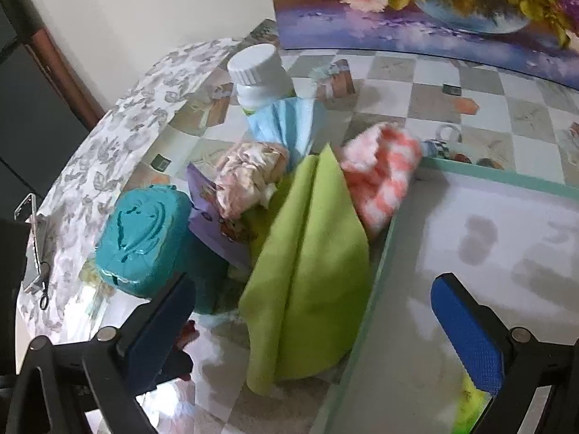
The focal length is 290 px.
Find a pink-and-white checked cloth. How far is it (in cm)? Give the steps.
Pixel: (379, 174)
Endpoints: (341, 153), (405, 195)
Apparent size = sqrt((405 - 341)^2 + (195 - 153)^2) = 77 px
Actual size ≈ 5.7 cm
Depth = focal length * actual size / apparent size = 290 * 5.7 / 77 = 21.5 cm
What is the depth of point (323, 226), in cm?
18.5
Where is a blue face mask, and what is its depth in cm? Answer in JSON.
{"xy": [283, 127], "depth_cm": 24.8}
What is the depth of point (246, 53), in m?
0.250
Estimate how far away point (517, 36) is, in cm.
27.3
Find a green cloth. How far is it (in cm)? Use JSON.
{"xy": [310, 280], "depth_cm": 17.1}
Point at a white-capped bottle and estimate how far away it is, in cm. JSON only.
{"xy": [259, 77], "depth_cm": 23.9}
